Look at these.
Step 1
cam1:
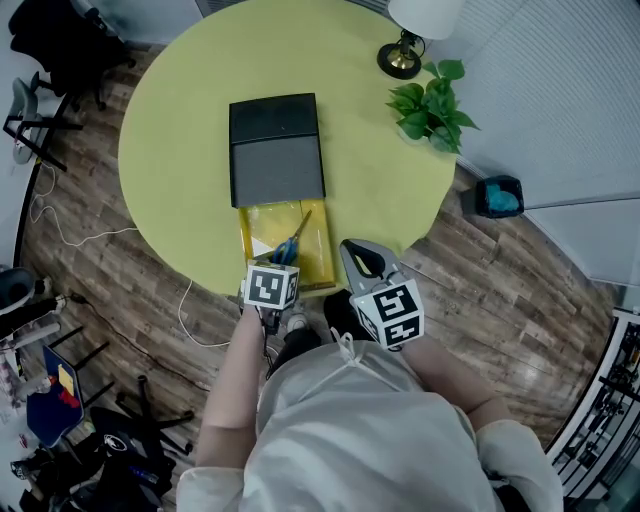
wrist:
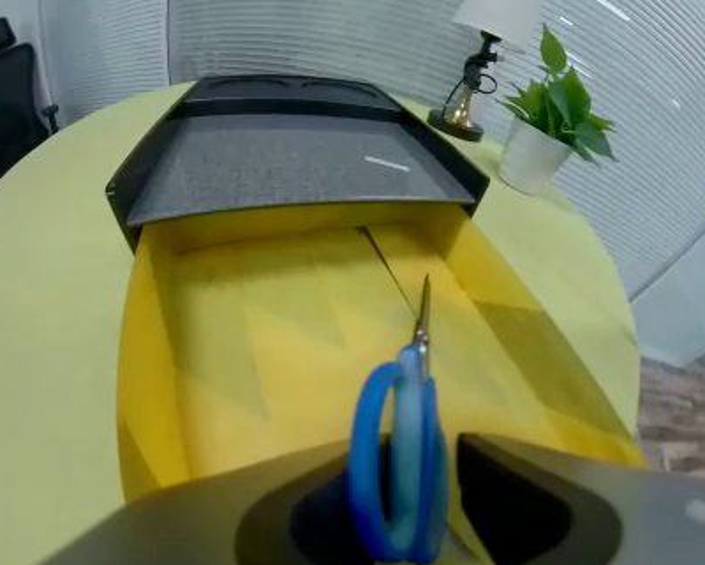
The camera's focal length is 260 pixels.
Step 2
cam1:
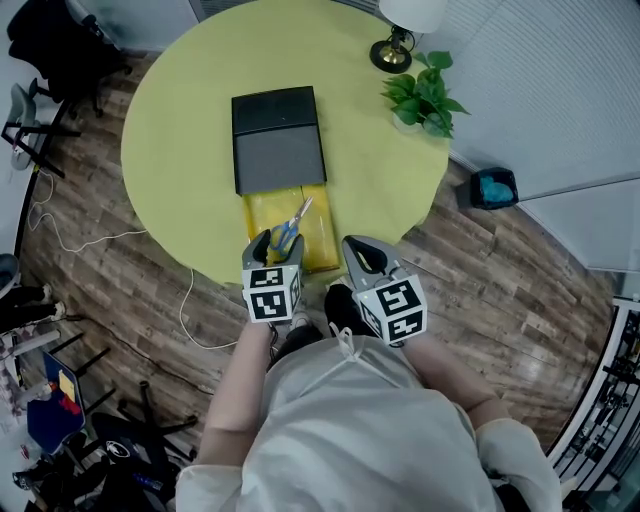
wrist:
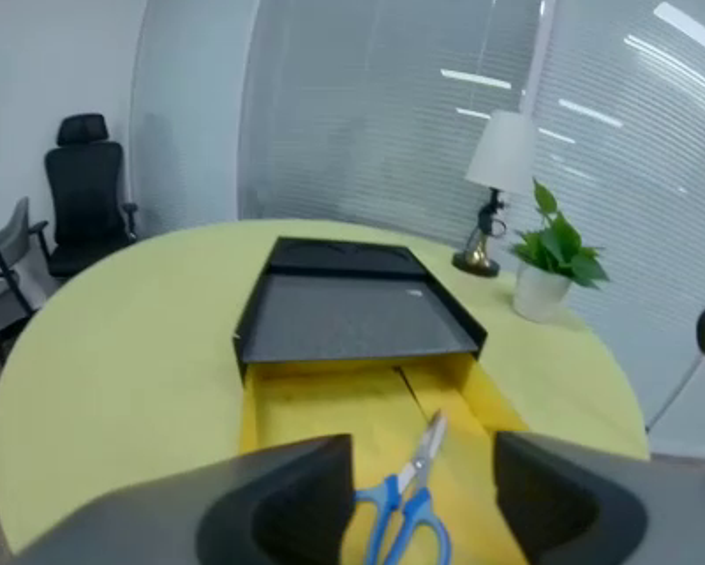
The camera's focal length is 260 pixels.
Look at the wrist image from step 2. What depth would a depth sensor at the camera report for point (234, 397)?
approx. 23.1 centimeters

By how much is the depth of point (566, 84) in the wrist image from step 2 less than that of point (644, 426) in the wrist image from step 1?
23.1 centimeters

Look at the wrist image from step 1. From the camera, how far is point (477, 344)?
approx. 15.2 centimeters

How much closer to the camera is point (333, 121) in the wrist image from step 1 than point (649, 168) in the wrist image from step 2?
25.9 centimeters

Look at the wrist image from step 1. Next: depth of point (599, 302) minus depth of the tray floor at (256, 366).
approx. 7.8 centimeters

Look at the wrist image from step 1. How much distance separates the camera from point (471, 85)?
approx. 43.0 centimeters

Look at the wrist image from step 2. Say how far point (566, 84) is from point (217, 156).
approx. 141.1 centimeters

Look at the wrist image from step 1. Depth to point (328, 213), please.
approx. 18.8 centimeters

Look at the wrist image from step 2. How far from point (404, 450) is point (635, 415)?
approx. 31.6 centimeters

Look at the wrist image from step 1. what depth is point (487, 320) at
approx. 16.4 centimeters

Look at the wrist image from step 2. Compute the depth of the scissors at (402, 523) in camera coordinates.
approx. 12.4 centimeters

